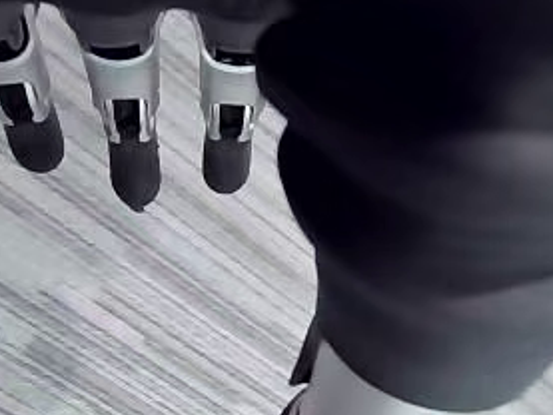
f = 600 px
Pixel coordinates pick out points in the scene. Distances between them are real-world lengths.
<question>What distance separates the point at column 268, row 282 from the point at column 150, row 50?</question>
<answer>0.589 m.</answer>
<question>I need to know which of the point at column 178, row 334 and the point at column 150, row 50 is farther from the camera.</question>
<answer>The point at column 178, row 334.</answer>
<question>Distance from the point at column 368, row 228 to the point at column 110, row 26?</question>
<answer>0.089 m.</answer>
